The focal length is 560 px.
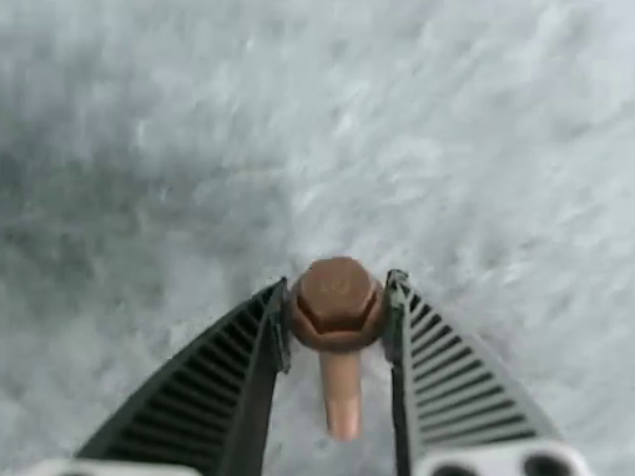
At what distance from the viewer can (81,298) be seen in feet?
0.502

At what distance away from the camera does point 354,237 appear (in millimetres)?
175

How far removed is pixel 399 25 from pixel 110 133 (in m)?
0.098

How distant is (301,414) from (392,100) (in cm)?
10.2

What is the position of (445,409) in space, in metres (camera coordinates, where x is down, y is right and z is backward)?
(0.026, 0.020, -0.087)

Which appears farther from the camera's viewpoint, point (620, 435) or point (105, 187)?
point (620, 435)

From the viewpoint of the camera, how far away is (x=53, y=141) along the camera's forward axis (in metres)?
0.154

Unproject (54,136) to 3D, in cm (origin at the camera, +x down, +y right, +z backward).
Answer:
(-2.8, -7.1, -15.4)

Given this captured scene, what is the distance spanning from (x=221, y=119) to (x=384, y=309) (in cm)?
8.3

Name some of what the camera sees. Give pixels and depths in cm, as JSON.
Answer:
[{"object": "copper bolt", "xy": [339, 332], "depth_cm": 11.6}]

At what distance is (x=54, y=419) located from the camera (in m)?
0.148

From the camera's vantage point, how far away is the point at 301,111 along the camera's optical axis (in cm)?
17.3

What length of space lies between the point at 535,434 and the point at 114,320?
114 mm

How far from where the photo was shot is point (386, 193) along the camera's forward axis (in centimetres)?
17.9

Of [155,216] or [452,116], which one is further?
[452,116]

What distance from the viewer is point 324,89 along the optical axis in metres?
0.176

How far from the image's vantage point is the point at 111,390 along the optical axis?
6.01 inches

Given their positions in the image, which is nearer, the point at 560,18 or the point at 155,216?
the point at 155,216
